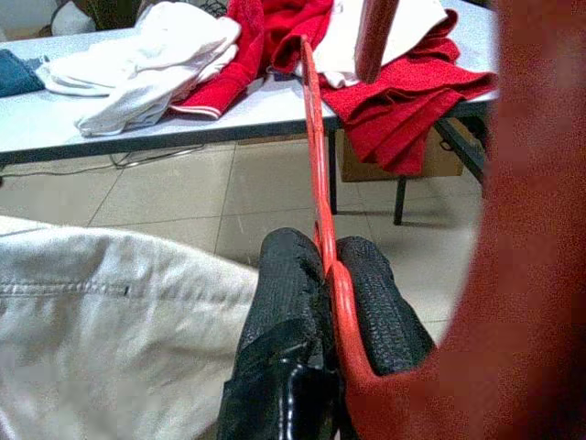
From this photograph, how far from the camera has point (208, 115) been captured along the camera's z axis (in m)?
0.410

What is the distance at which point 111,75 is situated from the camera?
50.5cm

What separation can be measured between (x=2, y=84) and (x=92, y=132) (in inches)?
11.54

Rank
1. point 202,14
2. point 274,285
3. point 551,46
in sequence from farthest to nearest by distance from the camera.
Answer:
point 202,14 > point 274,285 > point 551,46

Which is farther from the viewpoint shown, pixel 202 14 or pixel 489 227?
pixel 202 14

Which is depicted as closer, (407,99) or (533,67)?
(533,67)

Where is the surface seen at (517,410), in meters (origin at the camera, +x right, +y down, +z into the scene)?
(0.028, 0.025, 0.047)

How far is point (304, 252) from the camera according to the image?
7.8cm

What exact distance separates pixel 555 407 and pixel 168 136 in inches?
15.51

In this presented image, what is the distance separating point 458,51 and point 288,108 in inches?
9.22

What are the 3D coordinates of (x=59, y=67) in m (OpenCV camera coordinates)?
(-0.335, -0.212, 0.529)

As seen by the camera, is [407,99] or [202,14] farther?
[202,14]

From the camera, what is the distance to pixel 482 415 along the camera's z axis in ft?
0.155

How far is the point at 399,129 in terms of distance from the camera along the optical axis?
0.367 metres

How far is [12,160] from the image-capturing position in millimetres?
397

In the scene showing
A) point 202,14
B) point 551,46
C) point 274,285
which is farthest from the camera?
point 202,14

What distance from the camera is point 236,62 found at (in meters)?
0.441

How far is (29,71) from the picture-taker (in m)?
0.562

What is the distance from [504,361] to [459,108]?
375 millimetres

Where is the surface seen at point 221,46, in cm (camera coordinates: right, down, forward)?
(-8.4, -19.7, 43.0)

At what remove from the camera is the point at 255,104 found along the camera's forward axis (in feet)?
1.388

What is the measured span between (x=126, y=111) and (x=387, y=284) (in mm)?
388

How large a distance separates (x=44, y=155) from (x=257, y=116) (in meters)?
0.232
